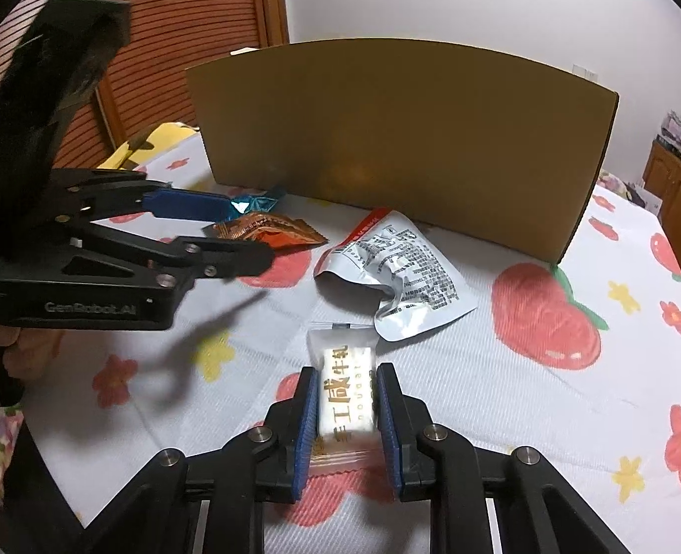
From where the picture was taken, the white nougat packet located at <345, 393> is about 109 mm away.
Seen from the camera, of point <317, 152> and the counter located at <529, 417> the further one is point <317, 152>.
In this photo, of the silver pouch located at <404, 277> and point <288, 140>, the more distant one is point <288, 140>.
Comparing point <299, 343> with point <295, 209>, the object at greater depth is point <295, 209>.
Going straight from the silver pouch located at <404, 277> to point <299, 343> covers 59 mm.
